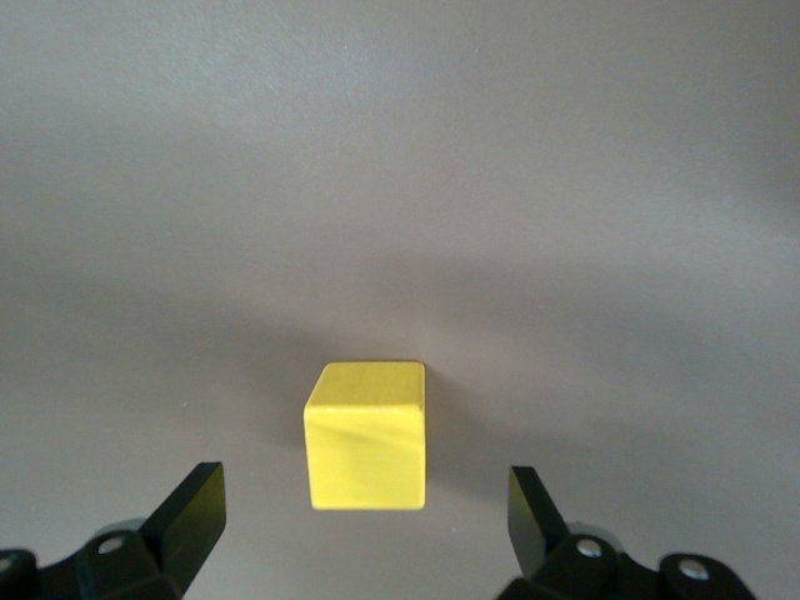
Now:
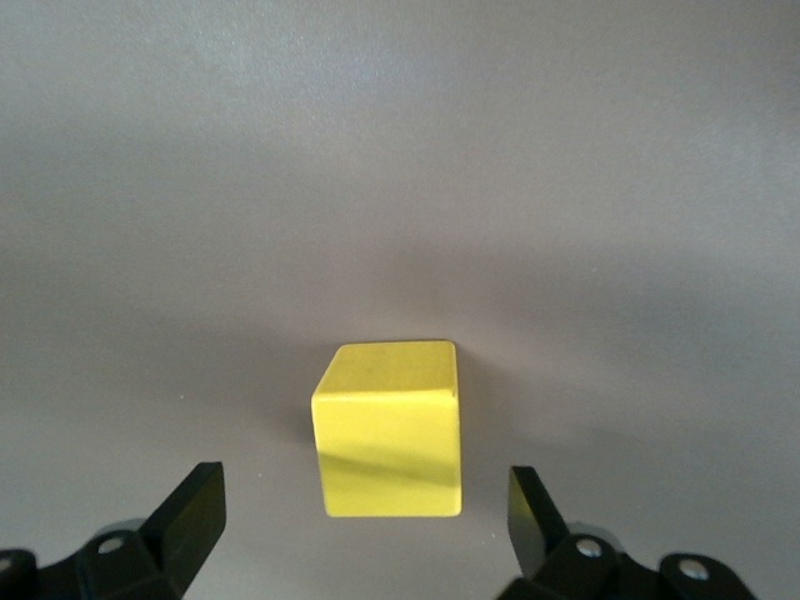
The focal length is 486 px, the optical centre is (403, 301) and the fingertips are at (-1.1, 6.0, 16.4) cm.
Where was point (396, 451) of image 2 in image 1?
[373, 455]
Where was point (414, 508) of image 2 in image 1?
[386, 501]
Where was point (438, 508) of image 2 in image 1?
[406, 502]
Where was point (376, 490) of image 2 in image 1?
[355, 487]
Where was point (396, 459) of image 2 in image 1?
[373, 461]
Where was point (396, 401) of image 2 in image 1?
[374, 414]
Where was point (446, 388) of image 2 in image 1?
[415, 403]
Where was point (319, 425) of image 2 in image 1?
[309, 432]
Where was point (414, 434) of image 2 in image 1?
[387, 441]
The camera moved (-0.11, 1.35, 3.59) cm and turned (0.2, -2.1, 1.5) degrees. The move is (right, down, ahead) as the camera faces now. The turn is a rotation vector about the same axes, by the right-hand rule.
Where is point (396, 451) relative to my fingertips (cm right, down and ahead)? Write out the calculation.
In image 1: (373, 455)
Lens distortion: small
Without the rotation = (373, 455) rotated by (-0.2, 2.1, -1.5) degrees = (395, 457)
Parallax in y = 457 - 451 = 6 px, too small to triangulate
Depth by eye ~ 16.3 cm
Right of the camera = (x - centre x) * depth / focal length = (396 - 403) * 16.3 / 486 = -0.2 cm
Down from the camera = (y - centre y) * depth / focal length = (451 - 301) * 16.3 / 486 = 5.0 cm
From the fingertips = (right, down, depth) - fingertips = (-0.2, 5.0, 16.3) - (-1.1, 6.0, 16.4) = (0.9, -1.0, -0.1) cm
Between the fingers? yes
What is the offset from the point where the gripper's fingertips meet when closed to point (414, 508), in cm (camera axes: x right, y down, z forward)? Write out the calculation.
In image 1: (386, 501)
Lens distortion: small
Without the rotation = (386, 501) rotated by (-0.2, 2.1, -1.5) degrees = (409, 503)
Parallax in x = 409 - 414 = -5 px, too small to triangulate
Depth by eye ~ 16.8 cm
Right of the camera = (x - centre x) * depth / focal length = (414 - 403) * 16.8 / 486 = 0.4 cm
Down from the camera = (y - centre y) * depth / focal length = (508 - 301) * 16.8 / 486 = 7.2 cm
From the fingertips = (right, down, depth) - fingertips = (0.4, 7.2, 16.8) - (-1.1, 6.0, 16.4) = (1.5, 1.2, 0.4) cm
Between the fingers? maybe
